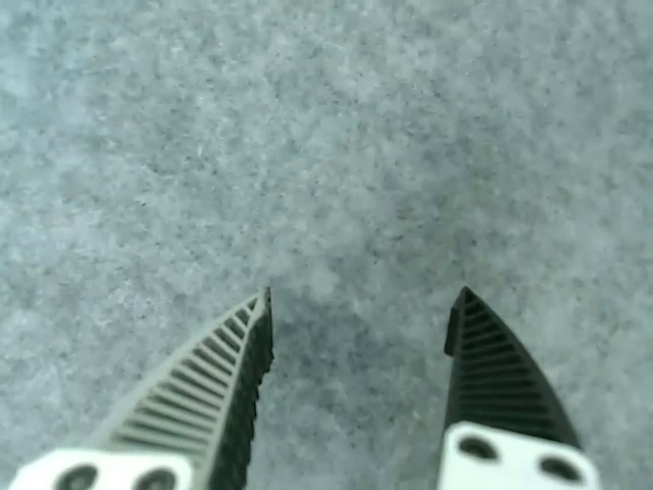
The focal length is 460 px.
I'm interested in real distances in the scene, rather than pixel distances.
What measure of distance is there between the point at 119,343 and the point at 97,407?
2.0 cm

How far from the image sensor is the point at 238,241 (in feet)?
0.442

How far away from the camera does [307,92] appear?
13.7 centimetres

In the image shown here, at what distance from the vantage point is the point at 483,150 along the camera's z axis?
15.0cm

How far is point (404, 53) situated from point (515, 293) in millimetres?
86

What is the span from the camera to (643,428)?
0.172 metres

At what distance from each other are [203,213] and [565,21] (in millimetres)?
134

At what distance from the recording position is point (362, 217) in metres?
0.142

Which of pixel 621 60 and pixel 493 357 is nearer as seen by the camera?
pixel 493 357

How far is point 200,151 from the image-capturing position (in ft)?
0.434

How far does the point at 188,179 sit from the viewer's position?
0.433 feet

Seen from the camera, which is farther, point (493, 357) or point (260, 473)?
point (260, 473)

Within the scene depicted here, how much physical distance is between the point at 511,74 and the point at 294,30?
2.83 inches

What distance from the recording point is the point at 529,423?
3.16 inches

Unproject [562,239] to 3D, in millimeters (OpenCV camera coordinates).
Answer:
(84, 0, 159)

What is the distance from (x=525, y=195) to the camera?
155 mm

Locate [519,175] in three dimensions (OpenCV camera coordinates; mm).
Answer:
(67, -22, 154)

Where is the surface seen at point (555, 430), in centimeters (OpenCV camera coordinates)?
(4.0, 3.2, 7.8)

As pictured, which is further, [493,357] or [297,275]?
[297,275]

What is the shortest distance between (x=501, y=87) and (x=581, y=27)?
37 mm
